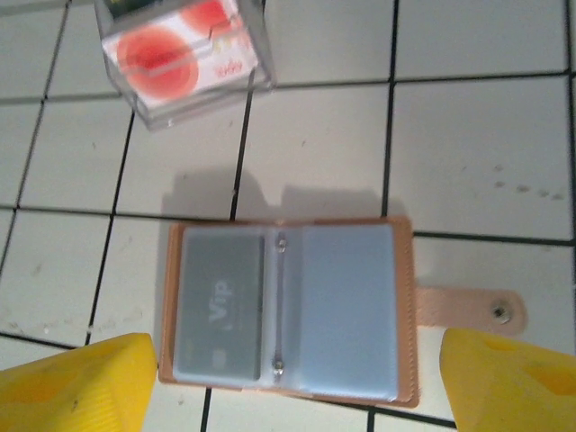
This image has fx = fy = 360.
[request] Find the distance between the opened card holder seen at (x=346, y=306) and the camera. Round it.
[reply] The opened card holder seen at (x=346, y=306) sits about 0.20 m away.
[request] The point at (x=554, y=120) or the point at (x=330, y=35), farther from camera?
[reply] the point at (x=330, y=35)
[request] How far would I have to move to get from the point at (x=174, y=177) to the opened card holder seen at (x=346, y=306) in a straight line? Round it.
[reply] That's roughly 0.15 m.
[request] Estimate how far from the lens the point at (x=102, y=345) is. Round it.
[reply] Roughly 0.08 m from the viewpoint.
[request] Can you tell how far the point at (x=174, y=177) is from the camera? Round it.
[reply] Somewhere near 0.26 m.
[request] From this vantage point, how far off is the point at (x=231, y=359)? Round it.
[reply] Estimated at 0.21 m.
[request] Distance of the point at (x=382, y=276) from camera < 0.11 m? Yes or no?
[reply] No.
[request] Give me the depth of the point at (x=265, y=134). Round it.
[reply] Roughly 0.25 m from the viewpoint.
